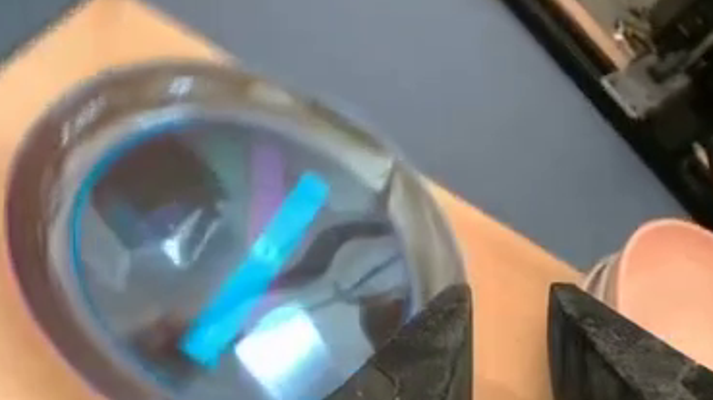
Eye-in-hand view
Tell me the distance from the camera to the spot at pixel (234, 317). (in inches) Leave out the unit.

8

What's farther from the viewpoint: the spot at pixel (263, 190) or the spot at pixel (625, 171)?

spot at pixel (625, 171)

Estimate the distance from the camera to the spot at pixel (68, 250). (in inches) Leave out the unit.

8

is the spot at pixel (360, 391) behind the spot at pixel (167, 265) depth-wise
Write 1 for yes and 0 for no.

0

